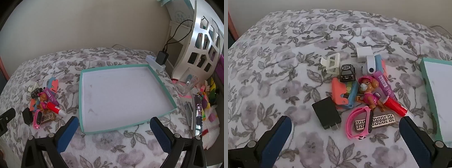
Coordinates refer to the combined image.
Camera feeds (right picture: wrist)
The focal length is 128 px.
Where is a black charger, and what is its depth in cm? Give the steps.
Position in the image: (326, 112)
Opposite edges: (321, 100), (332, 126)
Size in pixels = sqrt((332 - 321)^2 + (126 - 100)^2) = 28 px
True size ≈ 5.5 cm
Distance from the camera = focal length * true size / size in pixels = 128 * 5.5 / 28 = 25.1 cm
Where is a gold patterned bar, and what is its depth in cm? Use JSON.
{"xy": [383, 120], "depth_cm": 23.1}
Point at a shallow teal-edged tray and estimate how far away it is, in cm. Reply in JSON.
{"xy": [425, 73], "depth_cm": 28.3}
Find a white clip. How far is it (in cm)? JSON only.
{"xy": [330, 62], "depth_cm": 31.6}
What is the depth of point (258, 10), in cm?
72.1
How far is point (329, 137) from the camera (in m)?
0.23
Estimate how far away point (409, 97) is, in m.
0.27
